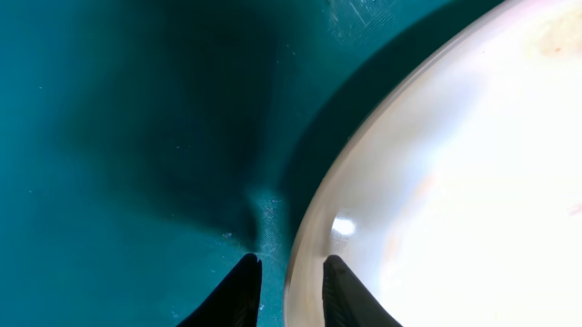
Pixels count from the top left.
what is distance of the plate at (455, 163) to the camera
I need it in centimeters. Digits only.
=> 9.2
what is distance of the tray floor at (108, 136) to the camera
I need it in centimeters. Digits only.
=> 8.4
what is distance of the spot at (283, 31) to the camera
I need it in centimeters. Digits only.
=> 7.5
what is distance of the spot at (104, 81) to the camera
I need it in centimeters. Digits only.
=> 7.8
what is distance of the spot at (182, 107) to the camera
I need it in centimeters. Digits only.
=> 8.2
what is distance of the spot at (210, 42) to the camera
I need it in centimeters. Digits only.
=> 7.6
